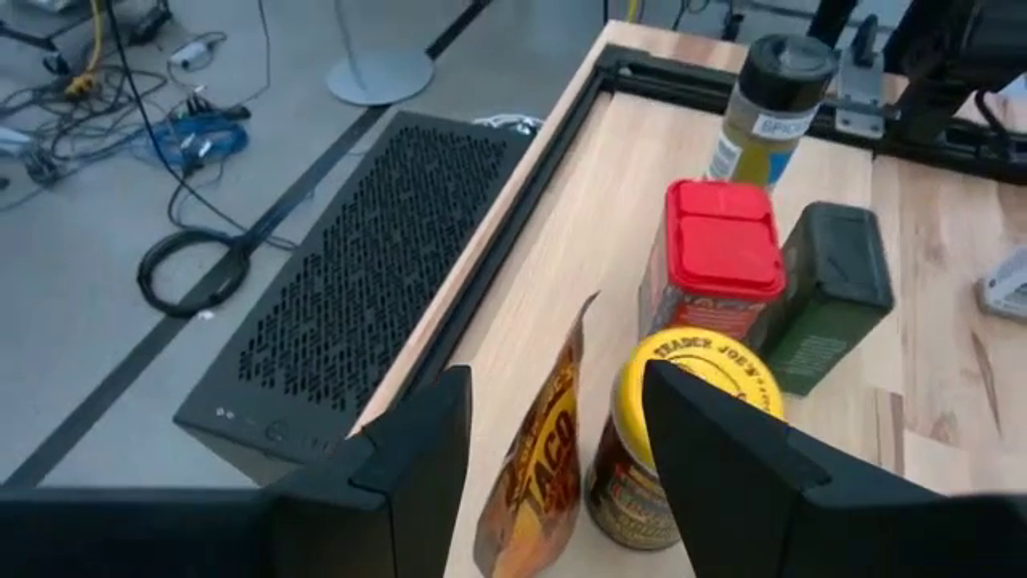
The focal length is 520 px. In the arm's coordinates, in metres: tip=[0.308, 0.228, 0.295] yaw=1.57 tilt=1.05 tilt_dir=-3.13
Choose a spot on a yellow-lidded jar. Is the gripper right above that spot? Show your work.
Yellow-lidded jar: pixel (626, 498)
Where the gripper would land: (549, 561)
Gap right in the image: about 0.027 m
Gap up in the image: about 0.009 m
Image right, in the arm's axes = (cos(yaw), sin(yaw)) = (cos(1.57), sin(1.57)) = (0.001, 1.000)
Image up, in the arm's axes = (-sin(yaw), cos(yaw)) = (-1.000, 0.001)
Move = gap right * image right + gap up * image up = 0.027 * (0.001, 1.000) + 0.009 * (-1.000, 0.001) = (-0.009, 0.027) m
Target = tip + move = (0.308, 0.228) + (-0.009, 0.027) = (0.299, 0.255) m
Length of the move = sqrt((-0.009)^2 + 0.027^2) = 0.028 m
Lined up (within 0.02 m)? 0.028 >= 0.02, so no
